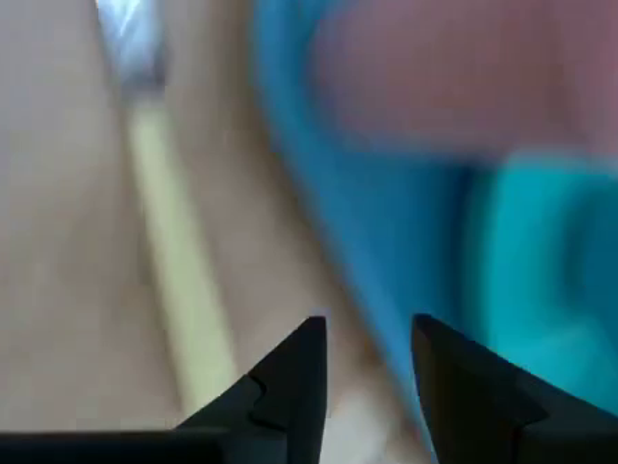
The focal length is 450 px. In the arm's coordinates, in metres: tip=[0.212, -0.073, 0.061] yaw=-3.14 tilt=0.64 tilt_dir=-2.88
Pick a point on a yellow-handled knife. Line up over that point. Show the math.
Yellow-handled knife: at (175, 261)
Spot straight below the gripper: (236, 272)
Gap right in the image ≈ -0.022 m
Gap up in the image ≈ 0.007 m
Image right, in the arm's axes = (cos(yaw), sin(yaw)) = (cos(-3.14), sin(-3.14)) = (-1.000, -0.002)
Image up, in the arm's axes = (-sin(yaw), cos(yaw)) = (0.002, -1.000)
Move = gap right * image right + gap up * image up = -0.022 * (-1.000, -0.002) + 0.007 * (0.002, -1.000) = (0.022, -0.007) m
Goal = tip + move = (0.212, -0.073) + (0.022, -0.007) = (0.234, -0.080) m
Distance to move = sqrt(0.022^2 + (-0.007)^2) = 0.023 m
Already lined up (within 0.02 m)? 0.023 >= 0.02, so no
